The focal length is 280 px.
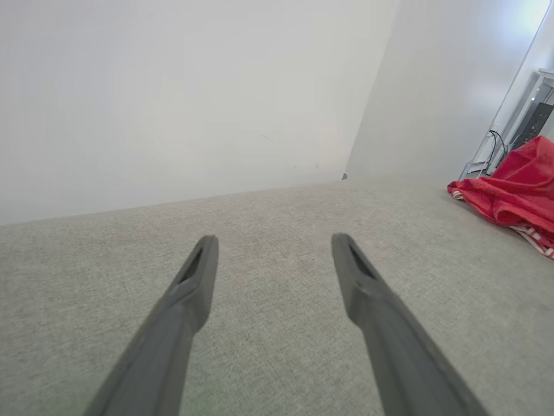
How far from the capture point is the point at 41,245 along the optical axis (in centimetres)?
18.8

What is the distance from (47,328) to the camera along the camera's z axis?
0.454 feet

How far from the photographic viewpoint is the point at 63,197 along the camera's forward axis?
0.351 metres

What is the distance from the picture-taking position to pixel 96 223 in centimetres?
21.6

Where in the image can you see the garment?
(531, 197)

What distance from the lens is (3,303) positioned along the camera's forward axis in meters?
0.146

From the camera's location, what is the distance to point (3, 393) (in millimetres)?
112

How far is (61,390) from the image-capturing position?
11.6 centimetres

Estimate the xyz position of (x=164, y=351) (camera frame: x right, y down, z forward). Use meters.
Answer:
(-0.025, 0.032, 0.063)

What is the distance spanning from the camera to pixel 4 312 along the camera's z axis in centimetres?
14.2

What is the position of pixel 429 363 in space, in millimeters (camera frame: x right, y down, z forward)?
(31, 32, 58)
